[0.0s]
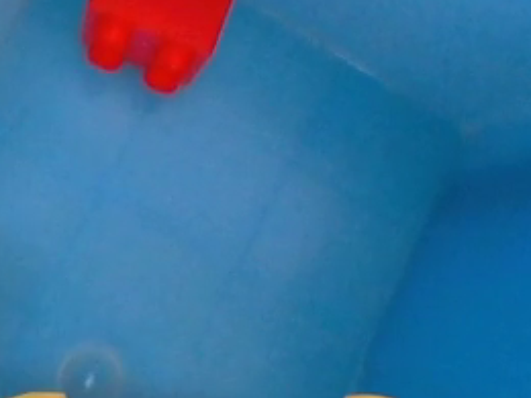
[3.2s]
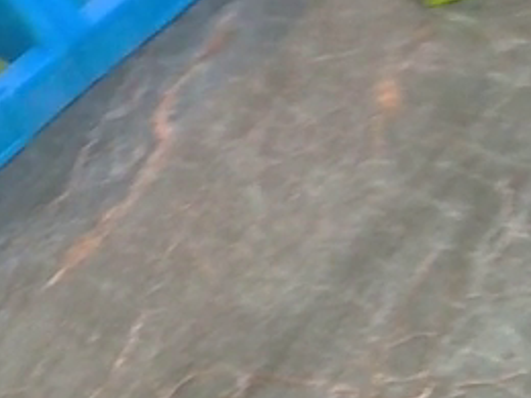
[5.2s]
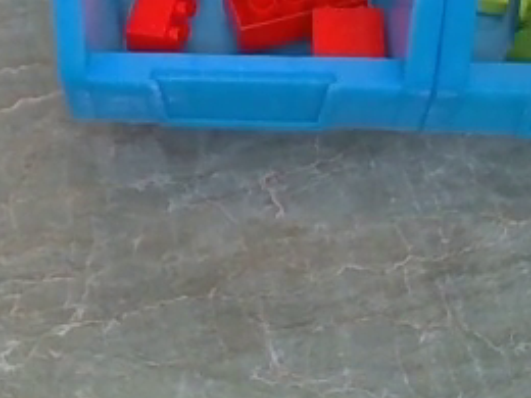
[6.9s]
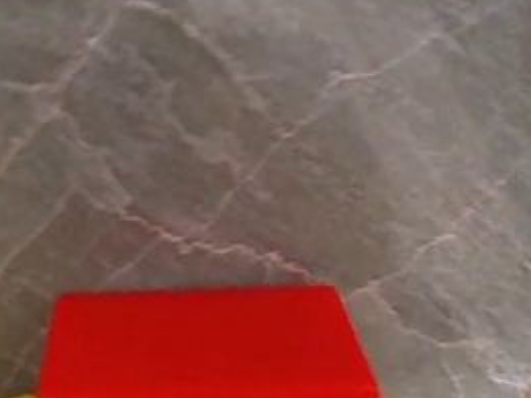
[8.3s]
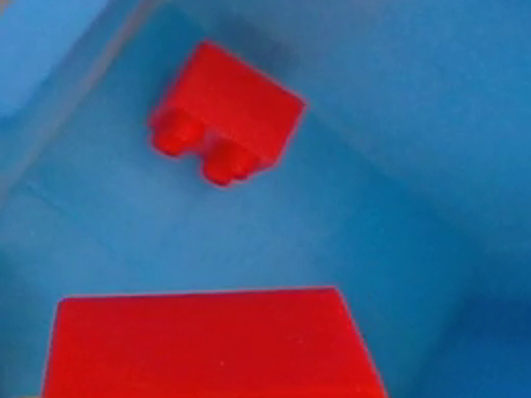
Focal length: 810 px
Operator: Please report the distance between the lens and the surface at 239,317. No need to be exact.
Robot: ~87 millimeters
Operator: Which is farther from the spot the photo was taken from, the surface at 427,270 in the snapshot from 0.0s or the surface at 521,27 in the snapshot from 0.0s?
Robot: the surface at 427,270 in the snapshot from 0.0s
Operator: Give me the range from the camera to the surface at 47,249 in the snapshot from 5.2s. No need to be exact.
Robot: ~348 millimeters
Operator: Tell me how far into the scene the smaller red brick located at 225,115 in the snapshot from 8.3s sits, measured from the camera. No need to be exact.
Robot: ~199 millimeters
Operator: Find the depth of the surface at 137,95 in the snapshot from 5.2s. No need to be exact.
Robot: ~332 millimeters
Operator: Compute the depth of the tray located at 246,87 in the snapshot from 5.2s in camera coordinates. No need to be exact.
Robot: ~328 millimeters
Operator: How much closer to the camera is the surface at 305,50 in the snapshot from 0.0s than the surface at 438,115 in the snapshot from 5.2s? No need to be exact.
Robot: 115 millimeters
